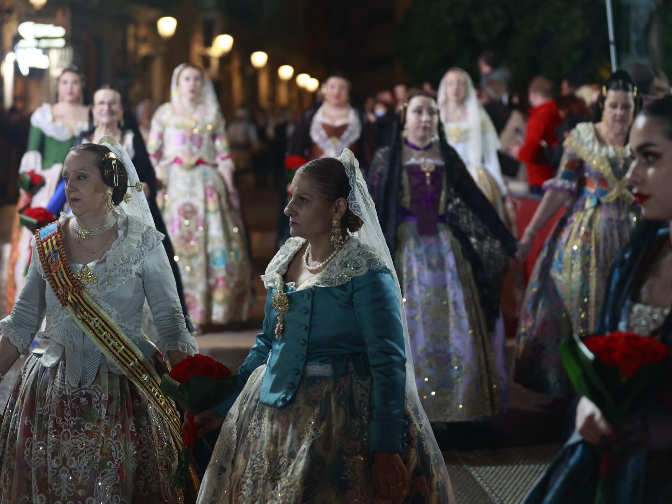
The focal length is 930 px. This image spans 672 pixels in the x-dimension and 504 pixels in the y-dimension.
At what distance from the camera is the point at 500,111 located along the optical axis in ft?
32.2

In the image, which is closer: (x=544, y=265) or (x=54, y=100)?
(x=544, y=265)

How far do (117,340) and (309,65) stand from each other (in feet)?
106

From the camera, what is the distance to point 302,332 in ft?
9.04

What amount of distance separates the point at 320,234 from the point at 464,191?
7.31 ft

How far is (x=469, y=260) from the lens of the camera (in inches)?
196

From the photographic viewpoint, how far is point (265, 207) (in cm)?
1784

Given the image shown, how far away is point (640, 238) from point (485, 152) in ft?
17.9

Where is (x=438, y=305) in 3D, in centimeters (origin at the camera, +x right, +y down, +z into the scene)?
(54, 28, 493)

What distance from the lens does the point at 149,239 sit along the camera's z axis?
10.8 feet

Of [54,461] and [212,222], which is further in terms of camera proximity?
[212,222]

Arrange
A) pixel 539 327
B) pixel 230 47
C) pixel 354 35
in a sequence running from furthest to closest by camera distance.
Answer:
1. pixel 354 35
2. pixel 230 47
3. pixel 539 327

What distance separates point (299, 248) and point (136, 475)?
0.94 m

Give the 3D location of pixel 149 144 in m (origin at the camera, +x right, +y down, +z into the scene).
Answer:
(-1.49, -0.86, 7.40)

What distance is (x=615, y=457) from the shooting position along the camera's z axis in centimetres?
221

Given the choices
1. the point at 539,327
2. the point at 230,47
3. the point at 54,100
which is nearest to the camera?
the point at 539,327

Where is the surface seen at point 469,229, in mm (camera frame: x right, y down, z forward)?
(713, -121, 4961)

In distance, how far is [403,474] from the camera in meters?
2.59

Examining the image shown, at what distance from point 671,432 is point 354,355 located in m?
0.97

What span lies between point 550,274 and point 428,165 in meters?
1.09

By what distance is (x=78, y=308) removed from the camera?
125 inches

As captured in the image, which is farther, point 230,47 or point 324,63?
point 324,63

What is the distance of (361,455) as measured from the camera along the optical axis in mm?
2648
